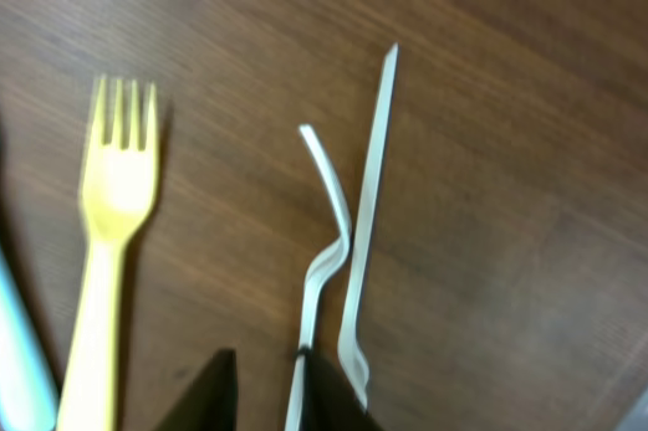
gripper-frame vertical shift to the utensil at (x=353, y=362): 5.5 cm down
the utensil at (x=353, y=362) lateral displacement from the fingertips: 3.5 cm to the right
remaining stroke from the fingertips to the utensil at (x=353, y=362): 5.7 cm
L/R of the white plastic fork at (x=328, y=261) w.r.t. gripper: right
